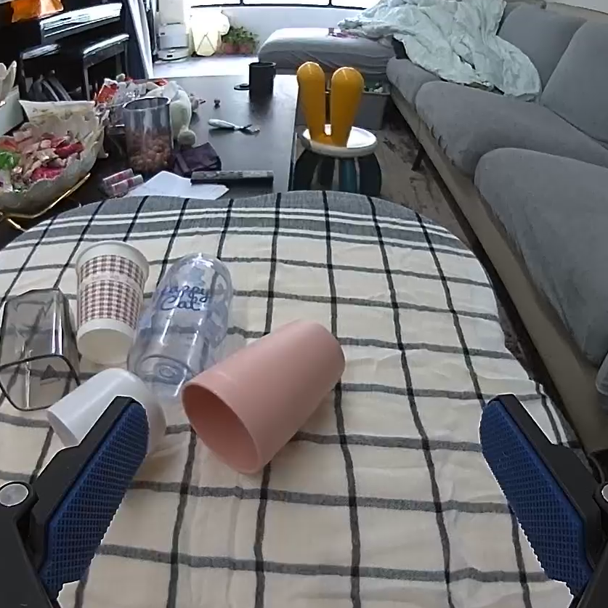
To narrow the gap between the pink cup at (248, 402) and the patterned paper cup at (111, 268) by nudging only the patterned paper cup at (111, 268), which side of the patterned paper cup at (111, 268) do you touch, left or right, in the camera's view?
left
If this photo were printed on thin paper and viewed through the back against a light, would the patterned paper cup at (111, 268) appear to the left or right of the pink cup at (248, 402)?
right
